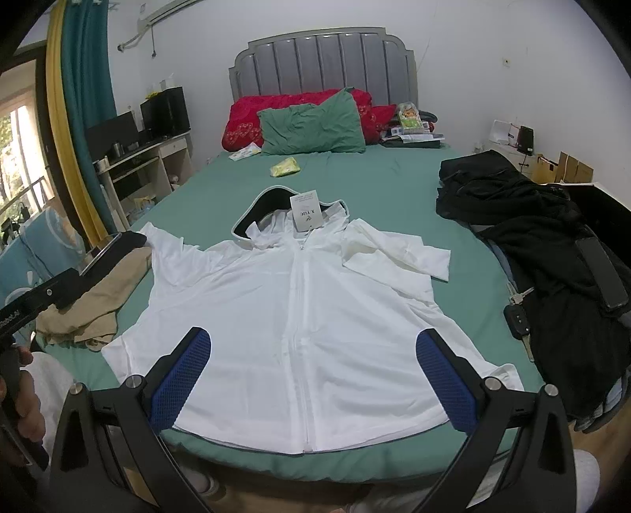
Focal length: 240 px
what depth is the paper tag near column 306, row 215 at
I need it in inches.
roughly 20.9 inches
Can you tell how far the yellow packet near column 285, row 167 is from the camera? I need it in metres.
roughly 0.919 metres
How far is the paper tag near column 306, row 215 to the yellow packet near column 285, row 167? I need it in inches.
roughly 19.1 inches
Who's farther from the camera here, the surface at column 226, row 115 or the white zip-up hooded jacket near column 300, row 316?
the surface at column 226, row 115
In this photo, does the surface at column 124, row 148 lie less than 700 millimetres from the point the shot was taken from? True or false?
false
